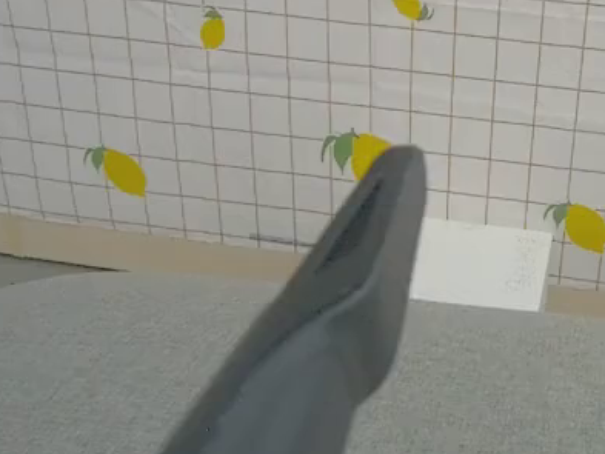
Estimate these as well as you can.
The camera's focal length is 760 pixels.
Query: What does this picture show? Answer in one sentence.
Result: A dark grey gripper finger reaches over a grey surface, with a white rectangular object and a white gridded backdrop printed with yellow lemons behind it.
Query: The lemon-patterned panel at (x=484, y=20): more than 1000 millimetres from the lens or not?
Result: no
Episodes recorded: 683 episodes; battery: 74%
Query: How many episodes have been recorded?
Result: 683 episodes
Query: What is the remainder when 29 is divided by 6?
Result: 5
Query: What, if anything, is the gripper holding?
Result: Nothing that can be seen
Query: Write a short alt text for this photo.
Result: Grey gripper finger before lemon-print backdrop
